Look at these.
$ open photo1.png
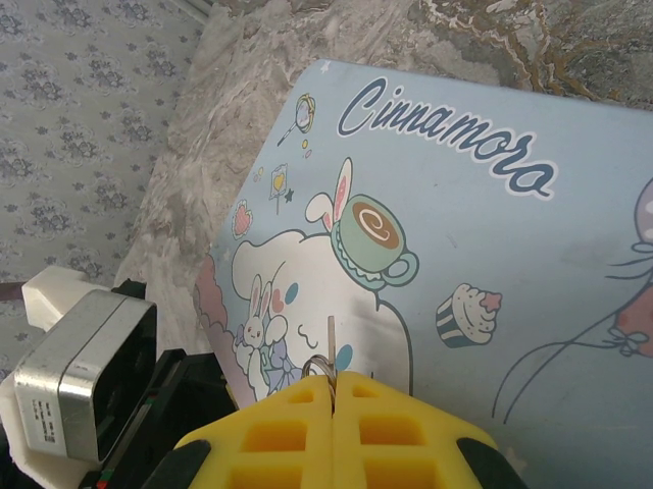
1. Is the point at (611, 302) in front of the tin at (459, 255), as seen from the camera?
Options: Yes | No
Yes
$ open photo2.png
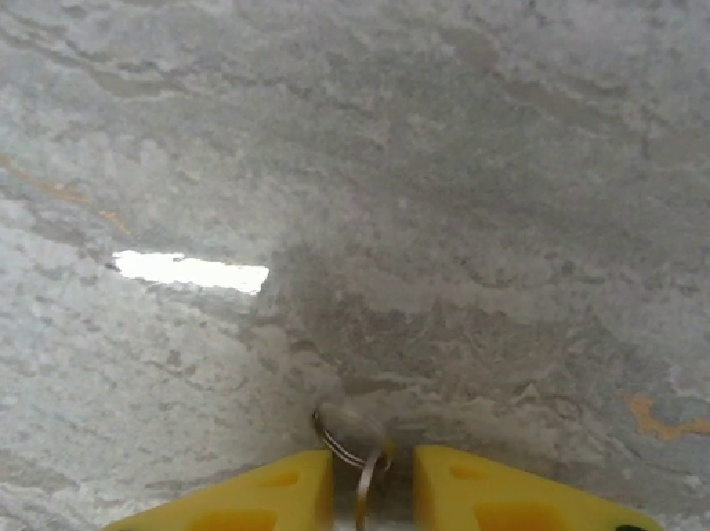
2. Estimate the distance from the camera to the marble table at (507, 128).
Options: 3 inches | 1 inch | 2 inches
3 inches
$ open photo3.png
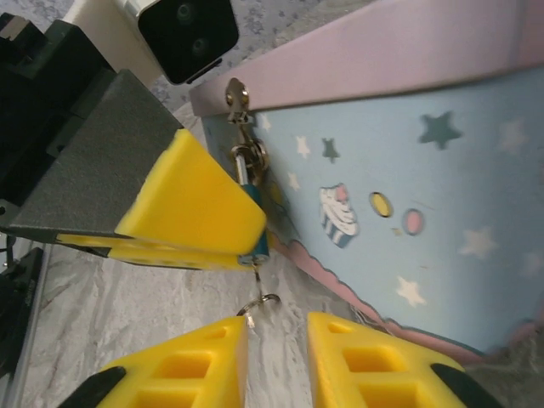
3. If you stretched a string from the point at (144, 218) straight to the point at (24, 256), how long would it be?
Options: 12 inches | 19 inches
19 inches
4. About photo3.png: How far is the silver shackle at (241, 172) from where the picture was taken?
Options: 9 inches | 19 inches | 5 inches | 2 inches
5 inches
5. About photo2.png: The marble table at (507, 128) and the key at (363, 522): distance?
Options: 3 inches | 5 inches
3 inches
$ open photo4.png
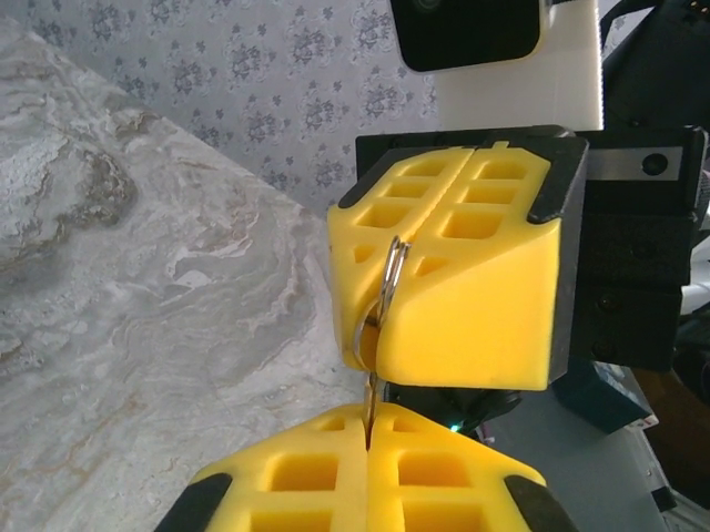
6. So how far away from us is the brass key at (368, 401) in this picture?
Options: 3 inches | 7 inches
3 inches
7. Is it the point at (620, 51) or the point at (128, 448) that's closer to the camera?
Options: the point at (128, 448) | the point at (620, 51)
the point at (620, 51)
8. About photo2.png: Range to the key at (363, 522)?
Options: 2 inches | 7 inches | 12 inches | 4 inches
4 inches
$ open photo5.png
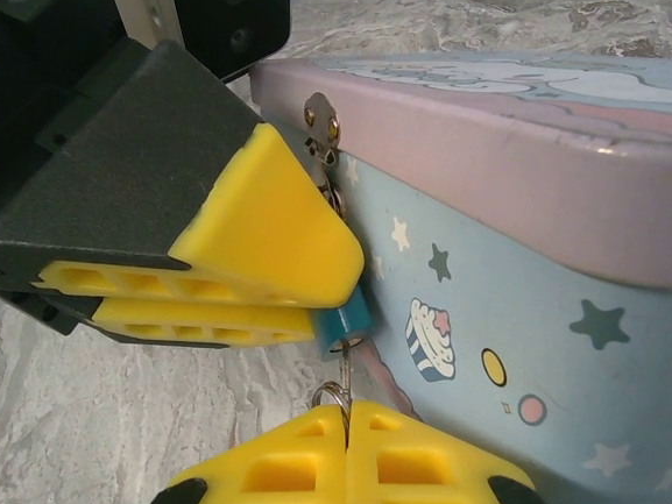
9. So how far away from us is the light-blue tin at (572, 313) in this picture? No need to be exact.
2 inches
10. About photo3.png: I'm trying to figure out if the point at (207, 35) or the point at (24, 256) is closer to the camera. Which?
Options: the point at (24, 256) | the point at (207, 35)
the point at (207, 35)
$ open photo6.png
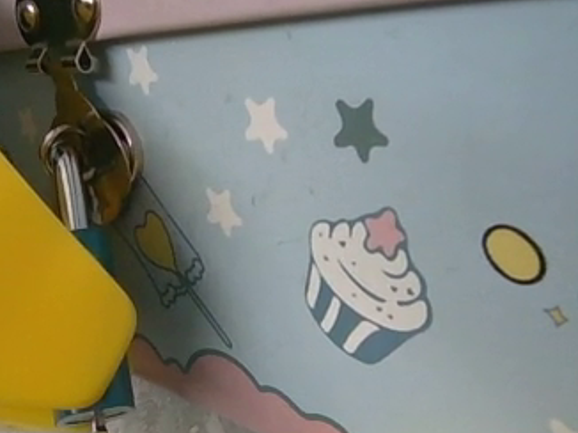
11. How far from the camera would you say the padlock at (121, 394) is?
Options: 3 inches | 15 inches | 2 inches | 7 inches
3 inches
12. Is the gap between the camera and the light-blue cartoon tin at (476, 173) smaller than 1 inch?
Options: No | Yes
No
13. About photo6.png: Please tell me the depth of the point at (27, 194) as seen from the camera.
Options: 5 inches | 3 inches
3 inches
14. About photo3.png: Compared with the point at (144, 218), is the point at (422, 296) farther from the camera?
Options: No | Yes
No
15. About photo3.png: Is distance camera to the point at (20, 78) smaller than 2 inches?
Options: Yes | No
No
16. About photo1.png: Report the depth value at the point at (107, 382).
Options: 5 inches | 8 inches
5 inches
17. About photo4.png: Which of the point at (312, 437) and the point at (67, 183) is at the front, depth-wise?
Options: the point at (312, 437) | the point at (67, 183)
the point at (312, 437)
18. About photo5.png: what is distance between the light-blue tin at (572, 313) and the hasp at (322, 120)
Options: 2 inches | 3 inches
3 inches
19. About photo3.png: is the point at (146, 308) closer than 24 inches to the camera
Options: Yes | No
Yes
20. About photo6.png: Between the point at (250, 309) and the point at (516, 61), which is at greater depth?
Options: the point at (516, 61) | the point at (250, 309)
the point at (250, 309)
